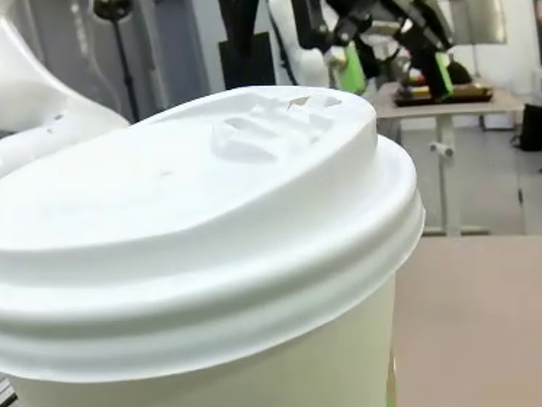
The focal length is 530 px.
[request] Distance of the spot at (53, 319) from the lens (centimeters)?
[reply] 5.8 centimetres.
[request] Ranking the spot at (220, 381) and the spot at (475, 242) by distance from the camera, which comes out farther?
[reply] The spot at (475, 242).
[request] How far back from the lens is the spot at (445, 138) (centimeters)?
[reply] 197.5 centimetres.
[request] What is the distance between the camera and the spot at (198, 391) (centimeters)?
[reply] 6.4 centimetres.
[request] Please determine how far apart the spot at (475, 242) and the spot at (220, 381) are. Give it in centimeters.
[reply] 73.2 centimetres.
